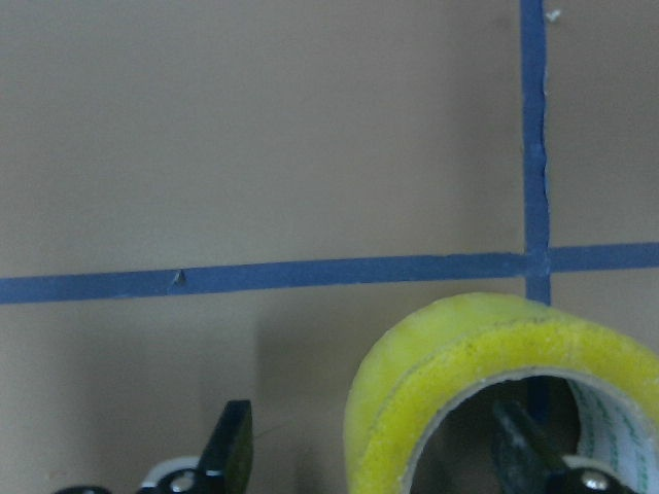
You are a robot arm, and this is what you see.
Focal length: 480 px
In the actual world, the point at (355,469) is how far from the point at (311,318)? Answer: around 58 millimeters
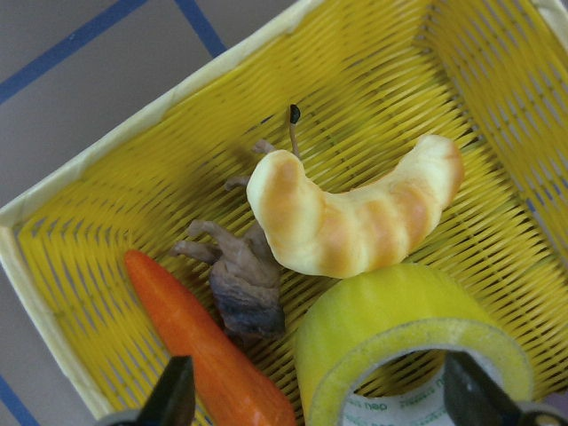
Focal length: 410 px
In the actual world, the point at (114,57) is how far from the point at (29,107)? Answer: around 59 millimeters
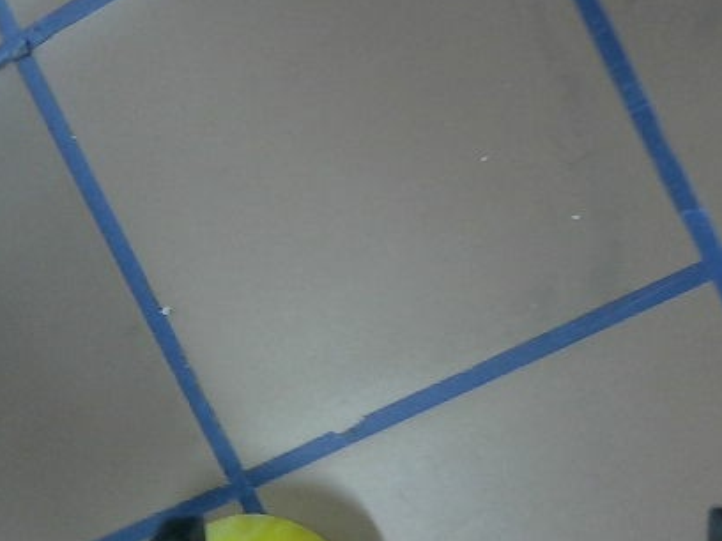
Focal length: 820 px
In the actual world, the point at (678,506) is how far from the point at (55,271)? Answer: around 315 millimeters
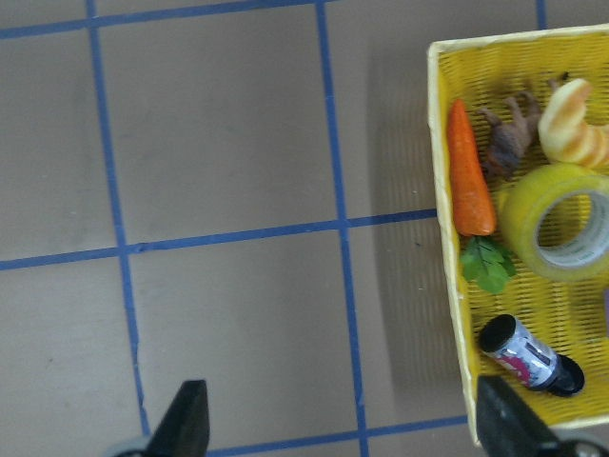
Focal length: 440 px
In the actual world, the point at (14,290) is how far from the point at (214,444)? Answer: around 275 millimeters
